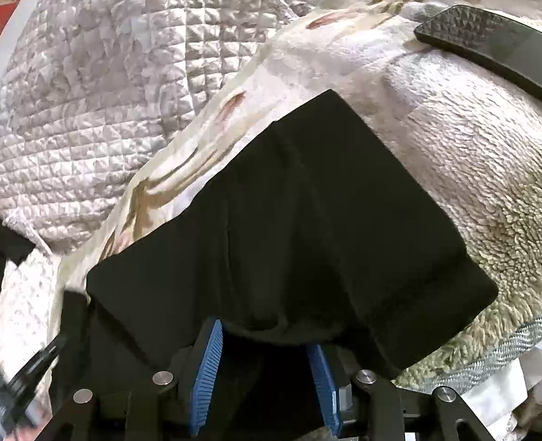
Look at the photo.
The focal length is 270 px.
Is the spot at pixel <46, 256> set back farther from the camera than the spot at pixel <463, 213>? Write 1 for yes and 0 for no.
=> 1
What's the camera-distance offset of the spot at pixel <76, 147> beyond the spot at pixel <432, 132>? Give it in centimetres.
=> ~33.5cm
How far apart, point to point, are the spot at pixel <463, 213> and the spot at pixel <481, 226>? Give it in centimetres.
=> ~1.1cm
Which has more distance from the camera: the spot at pixel <481, 226> or the spot at pixel <352, 402>?
=> the spot at pixel <481, 226>
Let me know the depth of the spot at pixel <424, 330>. Give it in centimetres.
=> ~8.2cm
How far does the spot at pixel <76, 147> sit from the spot at pixel <46, 256>? Give it in centimetres.
=> ~32.4cm
